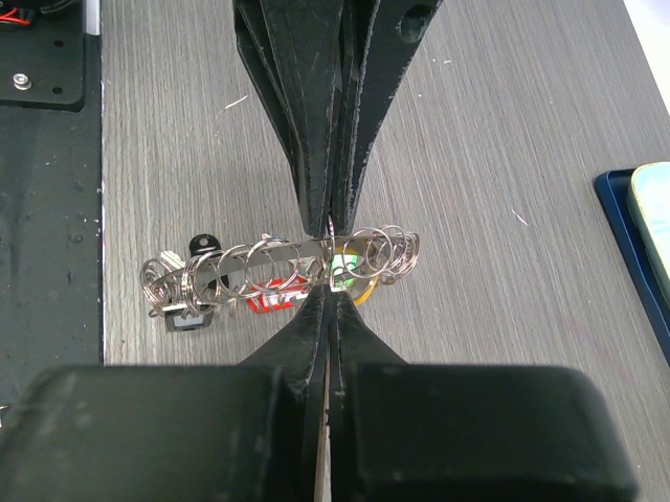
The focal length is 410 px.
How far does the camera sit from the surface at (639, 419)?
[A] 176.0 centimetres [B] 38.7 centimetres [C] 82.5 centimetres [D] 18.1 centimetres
[B] 38.7 centimetres
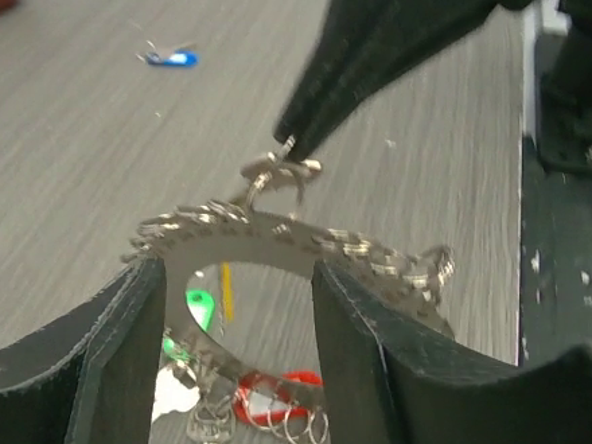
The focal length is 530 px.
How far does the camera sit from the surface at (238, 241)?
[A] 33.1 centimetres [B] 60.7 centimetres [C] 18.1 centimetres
[C] 18.1 centimetres
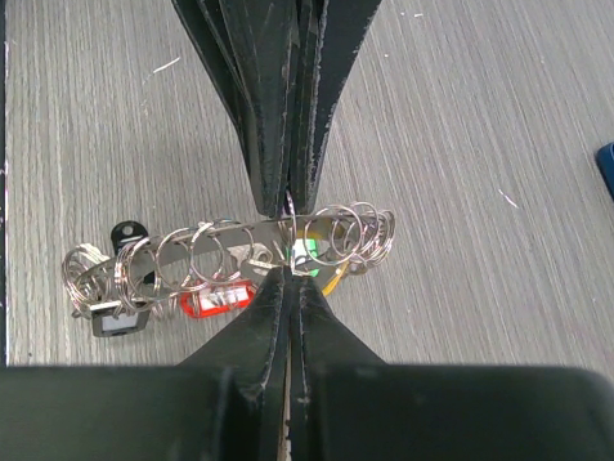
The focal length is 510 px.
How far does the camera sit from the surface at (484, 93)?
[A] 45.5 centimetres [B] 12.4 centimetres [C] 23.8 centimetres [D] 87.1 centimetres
[A] 45.5 centimetres
